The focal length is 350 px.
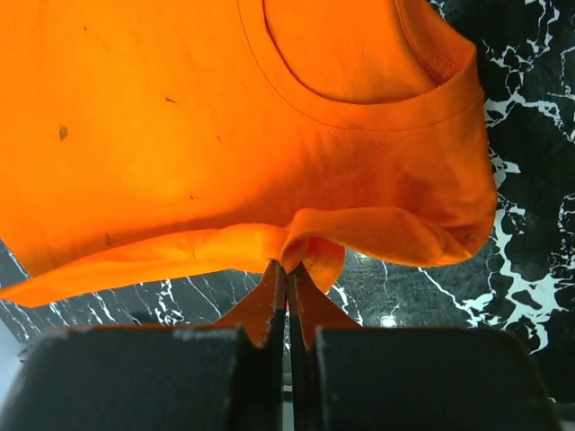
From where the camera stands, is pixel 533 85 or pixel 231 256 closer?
pixel 533 85

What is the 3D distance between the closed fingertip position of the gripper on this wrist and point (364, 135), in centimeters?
10.5

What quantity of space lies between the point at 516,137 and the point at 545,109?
0.02 metres

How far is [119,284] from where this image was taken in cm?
36.9

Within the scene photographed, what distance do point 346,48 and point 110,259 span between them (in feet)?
0.96

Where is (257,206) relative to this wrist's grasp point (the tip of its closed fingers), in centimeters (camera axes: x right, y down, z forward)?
(-2.4, -2.9, 12.5)

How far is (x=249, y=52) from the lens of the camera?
0.22 m

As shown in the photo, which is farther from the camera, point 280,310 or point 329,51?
point 329,51

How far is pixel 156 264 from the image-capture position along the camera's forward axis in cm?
32.3

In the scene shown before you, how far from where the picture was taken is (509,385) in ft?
0.10

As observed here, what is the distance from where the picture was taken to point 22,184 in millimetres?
410

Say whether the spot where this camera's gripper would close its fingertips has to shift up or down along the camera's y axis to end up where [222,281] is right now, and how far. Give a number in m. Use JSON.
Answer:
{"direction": "down", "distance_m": 0.040}

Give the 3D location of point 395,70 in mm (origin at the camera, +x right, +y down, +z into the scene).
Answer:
(56, -80, 187)

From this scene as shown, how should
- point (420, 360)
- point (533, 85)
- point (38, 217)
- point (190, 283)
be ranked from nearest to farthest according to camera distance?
point (420, 360), point (533, 85), point (190, 283), point (38, 217)

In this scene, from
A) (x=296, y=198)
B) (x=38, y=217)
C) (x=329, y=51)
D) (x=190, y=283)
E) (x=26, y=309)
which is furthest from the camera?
(x=26, y=309)

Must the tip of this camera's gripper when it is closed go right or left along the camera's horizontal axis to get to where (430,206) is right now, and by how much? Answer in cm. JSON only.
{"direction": "right", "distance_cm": 8.3}

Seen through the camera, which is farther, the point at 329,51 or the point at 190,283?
the point at 190,283

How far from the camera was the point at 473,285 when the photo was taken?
230mm

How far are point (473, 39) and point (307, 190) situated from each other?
12.9 cm

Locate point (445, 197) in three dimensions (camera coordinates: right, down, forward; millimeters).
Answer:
(88, -12, 199)

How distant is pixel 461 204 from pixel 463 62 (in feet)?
0.24

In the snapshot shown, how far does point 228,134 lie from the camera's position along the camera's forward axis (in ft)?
0.84

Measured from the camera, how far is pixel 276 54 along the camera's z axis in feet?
0.70

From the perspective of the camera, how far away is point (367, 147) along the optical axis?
0.21 m

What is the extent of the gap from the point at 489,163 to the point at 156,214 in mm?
275

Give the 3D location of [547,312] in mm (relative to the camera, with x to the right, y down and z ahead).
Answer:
(160, 58, 217)
